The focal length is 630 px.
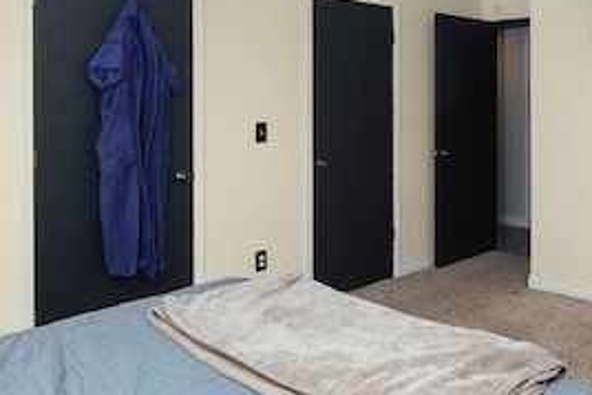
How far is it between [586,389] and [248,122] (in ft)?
8.96

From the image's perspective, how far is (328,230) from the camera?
4260mm

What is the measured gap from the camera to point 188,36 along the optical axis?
358cm

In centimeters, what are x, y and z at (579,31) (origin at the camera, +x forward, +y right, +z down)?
(376, 186, -109)

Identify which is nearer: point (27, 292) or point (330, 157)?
point (27, 292)

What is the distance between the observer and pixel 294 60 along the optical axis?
13.1ft

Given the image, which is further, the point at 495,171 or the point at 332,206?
the point at 495,171

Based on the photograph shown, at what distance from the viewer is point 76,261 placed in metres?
3.45

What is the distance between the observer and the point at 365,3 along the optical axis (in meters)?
4.24

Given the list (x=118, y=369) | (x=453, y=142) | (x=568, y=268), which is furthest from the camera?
(x=453, y=142)

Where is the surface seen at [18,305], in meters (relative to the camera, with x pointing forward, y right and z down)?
(3.34, -1.19, 0.46)

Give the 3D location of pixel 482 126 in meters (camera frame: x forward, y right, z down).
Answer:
(4.97, 1.54, -0.58)

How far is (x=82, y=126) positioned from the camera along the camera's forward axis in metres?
3.38

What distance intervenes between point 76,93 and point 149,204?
2.08ft

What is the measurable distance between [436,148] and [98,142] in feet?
7.85

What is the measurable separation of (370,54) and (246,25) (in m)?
0.93

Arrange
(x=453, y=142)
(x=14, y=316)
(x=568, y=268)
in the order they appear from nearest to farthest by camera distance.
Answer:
(x=14, y=316) < (x=568, y=268) < (x=453, y=142)

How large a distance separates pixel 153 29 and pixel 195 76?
33 centimetres

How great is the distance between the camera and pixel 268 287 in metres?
2.31

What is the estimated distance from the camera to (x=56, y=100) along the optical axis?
10.8 ft

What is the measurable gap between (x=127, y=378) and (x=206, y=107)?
2.13 metres

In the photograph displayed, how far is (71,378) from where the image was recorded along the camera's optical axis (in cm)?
185

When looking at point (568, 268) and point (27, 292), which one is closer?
point (27, 292)
